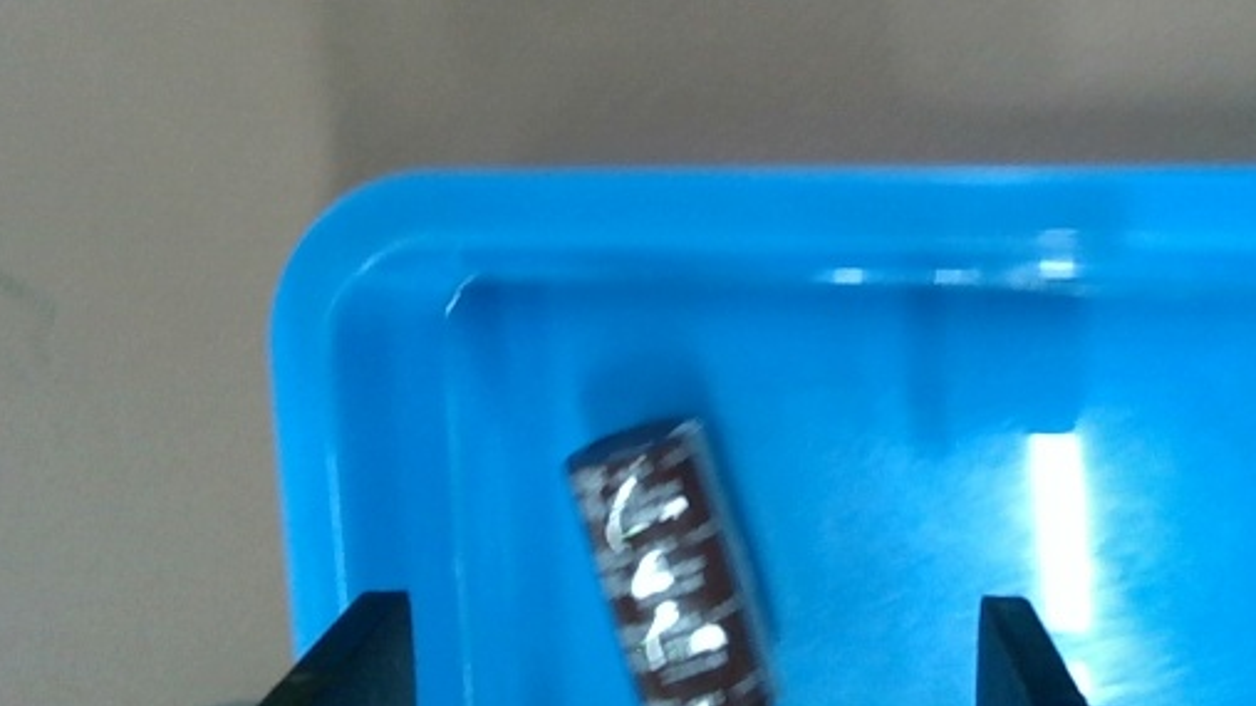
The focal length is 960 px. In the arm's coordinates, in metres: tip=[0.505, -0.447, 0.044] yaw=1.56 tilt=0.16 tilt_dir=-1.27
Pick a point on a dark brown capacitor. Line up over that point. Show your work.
Dark brown capacitor: at (672, 578)
Going straight down, the gripper lands at: (731, 563)
Gap right in the picture ≈ -0.012 m
Gap up in the picture ≈ -0.002 m
Picture right, in the arm's axes = (cos(yaw), sin(yaw)) = (cos(1.56), sin(1.56)) = (0.011, 1.000)
Picture up, in the arm's axes = (-sin(yaw), cos(yaw)) = (-1.000, 0.011)
Move = gap right × picture right + gap up × picture up = -0.012 × (0.011, 1.000) + (-0.002) × (-1.000, 0.011) = (0.002, -0.012) m
Goal = tip + move = (0.505, -0.447) + (0.002, -0.012) = (0.507, -0.459) m
Length of the move = √(0.002² + (-0.012)²) = 0.012 m
Lined up already (within 0.02 m)? 0.012 < 0.02, so yes
